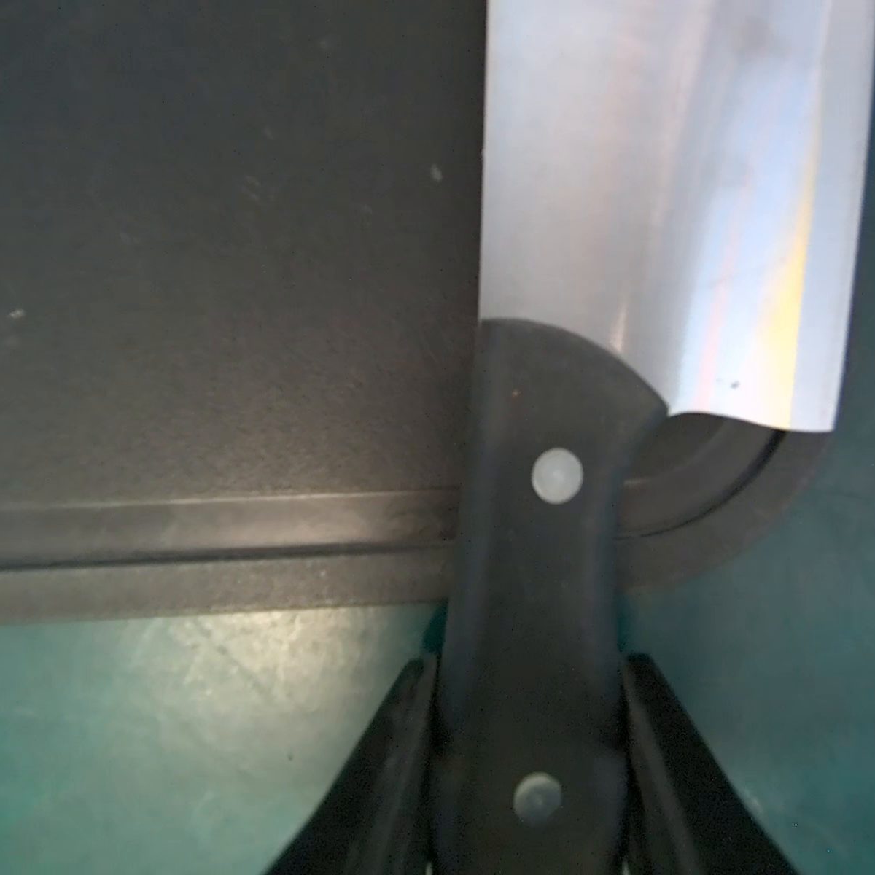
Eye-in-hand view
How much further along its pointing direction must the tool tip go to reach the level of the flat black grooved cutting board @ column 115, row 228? approximately 1.1 in
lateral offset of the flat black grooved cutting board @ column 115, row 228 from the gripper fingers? 2.8 in left
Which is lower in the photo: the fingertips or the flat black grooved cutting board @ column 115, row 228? the fingertips
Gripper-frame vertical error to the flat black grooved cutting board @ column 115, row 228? 3.1 in up
